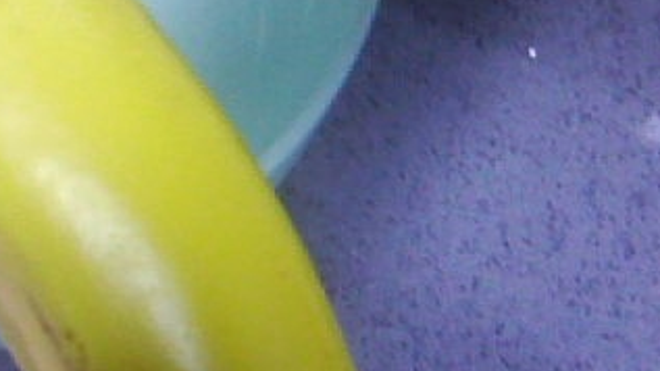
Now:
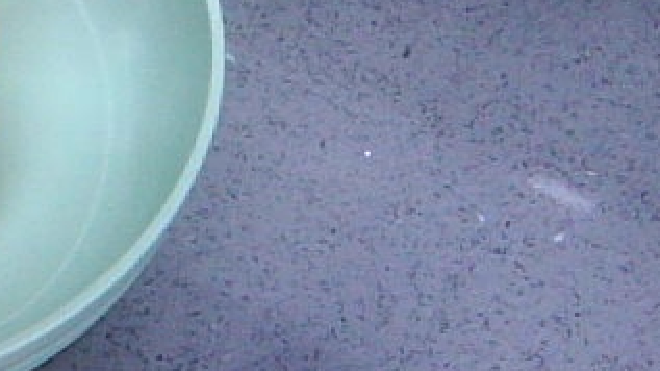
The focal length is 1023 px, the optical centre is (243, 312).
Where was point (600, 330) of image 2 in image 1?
out of view
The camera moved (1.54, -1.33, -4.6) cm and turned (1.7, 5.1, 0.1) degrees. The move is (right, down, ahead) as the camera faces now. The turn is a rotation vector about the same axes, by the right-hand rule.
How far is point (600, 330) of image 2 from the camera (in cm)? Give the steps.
Same point in image 1: out of view, so can't triangulate
Estimated depth ≈ 36.1 cm
